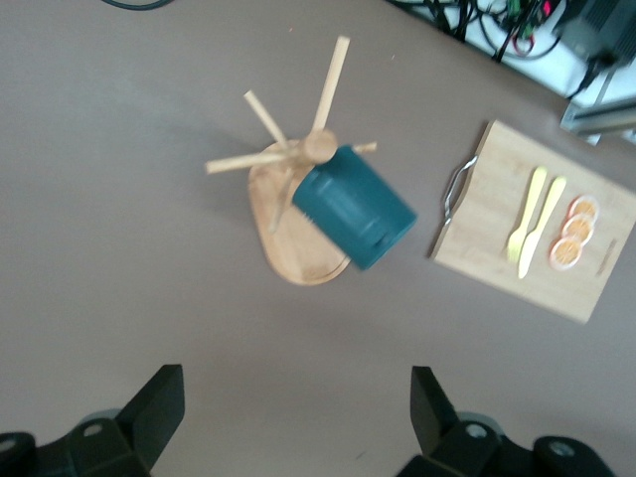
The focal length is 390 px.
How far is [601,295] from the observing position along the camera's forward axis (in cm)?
70.2

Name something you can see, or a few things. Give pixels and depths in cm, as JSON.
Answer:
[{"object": "cup", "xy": [353, 208], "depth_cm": 32.0}, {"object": "rack", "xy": [289, 251], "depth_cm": 57.8}]

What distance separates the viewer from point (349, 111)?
57.2 cm

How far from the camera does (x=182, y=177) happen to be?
54.3cm

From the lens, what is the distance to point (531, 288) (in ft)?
2.151

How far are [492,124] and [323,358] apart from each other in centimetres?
45.7

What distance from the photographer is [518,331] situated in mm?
680

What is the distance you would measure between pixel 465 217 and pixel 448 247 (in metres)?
0.056

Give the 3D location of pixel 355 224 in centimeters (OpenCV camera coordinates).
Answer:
(2.8, -1.6, 32.3)

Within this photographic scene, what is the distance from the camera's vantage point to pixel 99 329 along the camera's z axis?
552 mm

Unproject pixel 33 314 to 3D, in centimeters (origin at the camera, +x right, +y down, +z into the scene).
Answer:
(-40.2, 10.0, 53.3)

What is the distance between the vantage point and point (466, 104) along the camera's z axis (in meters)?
0.603

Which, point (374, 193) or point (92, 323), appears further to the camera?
point (92, 323)

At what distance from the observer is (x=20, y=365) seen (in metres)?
0.539

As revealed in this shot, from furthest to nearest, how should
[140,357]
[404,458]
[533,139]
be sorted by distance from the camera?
[404,458]
[533,139]
[140,357]

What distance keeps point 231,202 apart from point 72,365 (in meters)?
0.329

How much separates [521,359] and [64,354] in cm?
74.5

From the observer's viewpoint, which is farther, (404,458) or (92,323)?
(404,458)
